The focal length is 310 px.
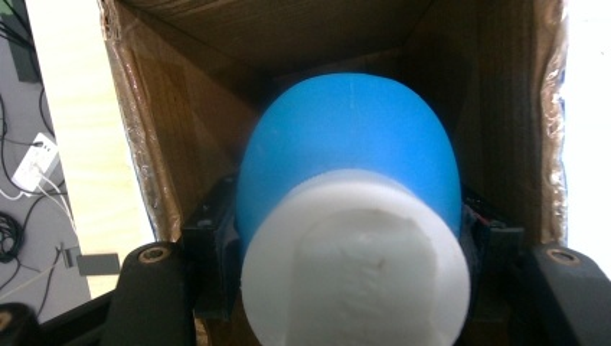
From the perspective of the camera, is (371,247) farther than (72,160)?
No

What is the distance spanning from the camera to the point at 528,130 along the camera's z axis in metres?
0.07

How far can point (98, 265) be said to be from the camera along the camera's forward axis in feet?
1.00

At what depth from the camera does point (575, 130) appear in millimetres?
210

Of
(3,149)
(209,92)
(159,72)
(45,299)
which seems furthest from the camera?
(45,299)

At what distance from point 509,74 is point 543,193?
0.099ft

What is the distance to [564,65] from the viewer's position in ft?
0.21

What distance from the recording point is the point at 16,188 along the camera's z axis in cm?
109.3

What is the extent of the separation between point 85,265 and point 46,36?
217 mm

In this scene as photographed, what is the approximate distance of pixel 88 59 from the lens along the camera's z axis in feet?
0.90

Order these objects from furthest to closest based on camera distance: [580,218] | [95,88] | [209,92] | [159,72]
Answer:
[95,88], [580,218], [209,92], [159,72]

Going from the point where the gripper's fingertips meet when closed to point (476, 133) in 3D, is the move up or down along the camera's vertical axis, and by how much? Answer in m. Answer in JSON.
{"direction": "up", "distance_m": 0.018}

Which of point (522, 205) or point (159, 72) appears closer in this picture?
point (522, 205)

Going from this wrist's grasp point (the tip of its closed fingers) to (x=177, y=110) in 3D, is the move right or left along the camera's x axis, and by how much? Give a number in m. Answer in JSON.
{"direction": "left", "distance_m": 0.049}

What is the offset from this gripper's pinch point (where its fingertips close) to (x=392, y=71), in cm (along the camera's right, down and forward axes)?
(5.1, -7.9, 10.5)

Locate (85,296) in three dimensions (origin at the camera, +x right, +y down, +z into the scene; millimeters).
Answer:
(-799, 446, 1126)

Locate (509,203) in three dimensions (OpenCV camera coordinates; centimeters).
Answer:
(4.7, 0.7, 7.2)

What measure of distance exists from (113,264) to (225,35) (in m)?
0.28

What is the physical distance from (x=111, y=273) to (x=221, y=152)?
0.905 ft

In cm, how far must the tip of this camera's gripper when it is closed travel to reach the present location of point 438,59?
7.6

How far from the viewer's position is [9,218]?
1.12 metres

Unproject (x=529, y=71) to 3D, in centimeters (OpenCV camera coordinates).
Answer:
(4.9, -2.2, 6.8)

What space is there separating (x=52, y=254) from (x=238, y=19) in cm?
139.0

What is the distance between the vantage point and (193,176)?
3.28 inches

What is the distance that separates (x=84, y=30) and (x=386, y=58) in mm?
259

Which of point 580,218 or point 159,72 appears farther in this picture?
point 580,218

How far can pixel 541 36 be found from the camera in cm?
6.5
